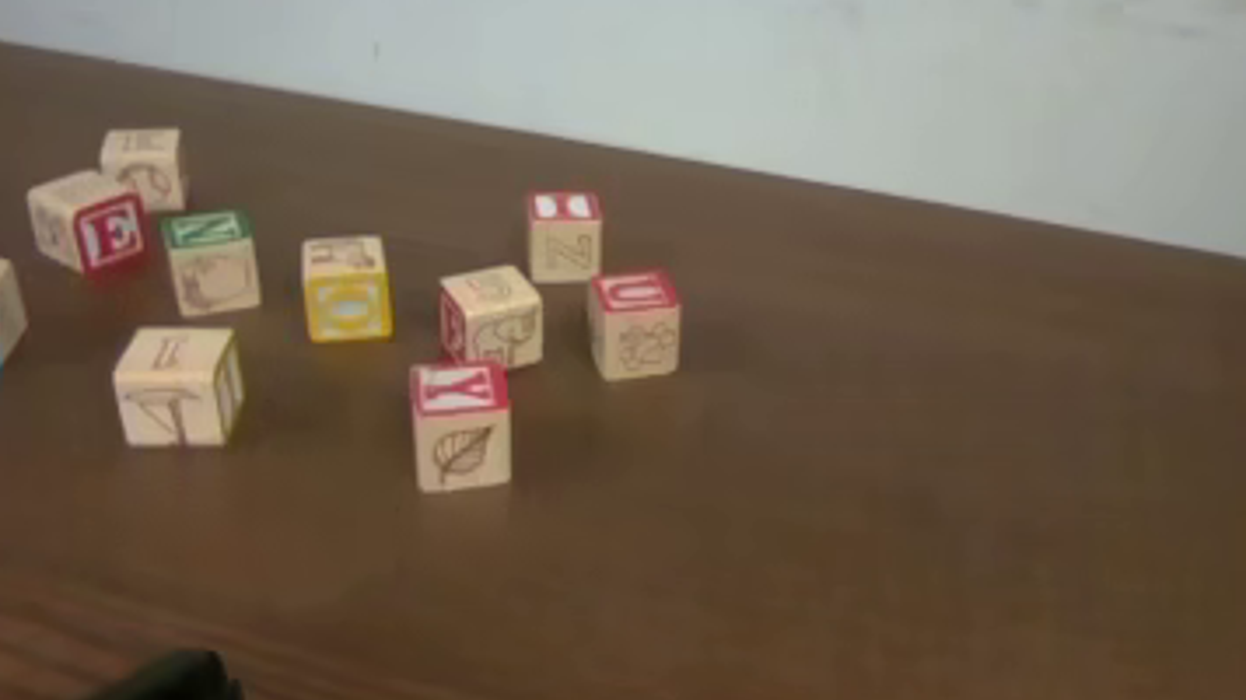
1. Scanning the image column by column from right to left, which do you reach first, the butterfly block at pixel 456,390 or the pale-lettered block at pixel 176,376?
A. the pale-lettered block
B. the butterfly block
B. the butterfly block
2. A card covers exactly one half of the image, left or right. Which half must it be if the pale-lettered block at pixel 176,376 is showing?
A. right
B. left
A. right
